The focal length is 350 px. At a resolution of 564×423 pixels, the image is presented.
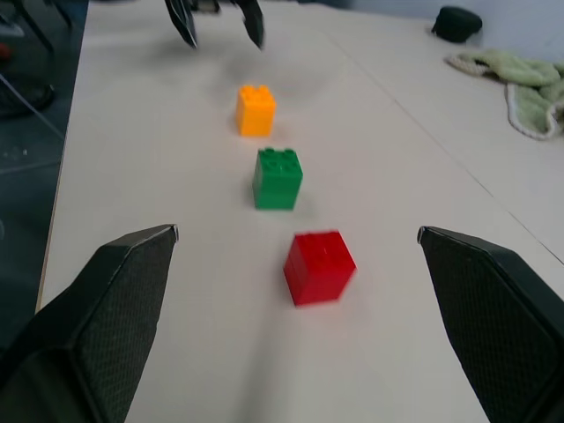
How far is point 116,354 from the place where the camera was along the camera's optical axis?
0.206 feet

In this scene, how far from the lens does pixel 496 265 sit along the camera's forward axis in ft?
0.225

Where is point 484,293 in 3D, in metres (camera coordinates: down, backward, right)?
(0.018, -0.071, 0.042)

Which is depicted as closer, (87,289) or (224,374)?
(87,289)

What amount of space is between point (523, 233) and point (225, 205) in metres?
0.275

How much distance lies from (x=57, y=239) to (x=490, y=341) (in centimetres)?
24.2

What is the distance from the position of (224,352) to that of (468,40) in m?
0.984

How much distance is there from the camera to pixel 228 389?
17.8 cm

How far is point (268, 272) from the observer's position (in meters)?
0.237

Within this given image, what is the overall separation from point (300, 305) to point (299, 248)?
0.127 feet

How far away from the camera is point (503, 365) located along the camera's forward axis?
2.55 inches

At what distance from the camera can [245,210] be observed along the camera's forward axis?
0.902 ft

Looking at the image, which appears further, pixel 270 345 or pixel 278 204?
pixel 278 204

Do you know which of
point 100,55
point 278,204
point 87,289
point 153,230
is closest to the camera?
point 87,289

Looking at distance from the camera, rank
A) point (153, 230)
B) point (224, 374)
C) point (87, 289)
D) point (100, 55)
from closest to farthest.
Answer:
point (87, 289), point (153, 230), point (224, 374), point (100, 55)

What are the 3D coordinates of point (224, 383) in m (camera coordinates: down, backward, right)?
(0.092, -0.180, -0.028)

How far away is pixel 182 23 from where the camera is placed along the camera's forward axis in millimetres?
349

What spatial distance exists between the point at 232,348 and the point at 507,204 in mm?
314

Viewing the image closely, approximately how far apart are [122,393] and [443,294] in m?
0.076

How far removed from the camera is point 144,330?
0.076m

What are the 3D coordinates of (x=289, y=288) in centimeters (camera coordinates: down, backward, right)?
(5.4, -23.1, 0.8)

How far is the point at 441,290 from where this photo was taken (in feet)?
0.290

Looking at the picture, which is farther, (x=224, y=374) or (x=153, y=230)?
(x=224, y=374)
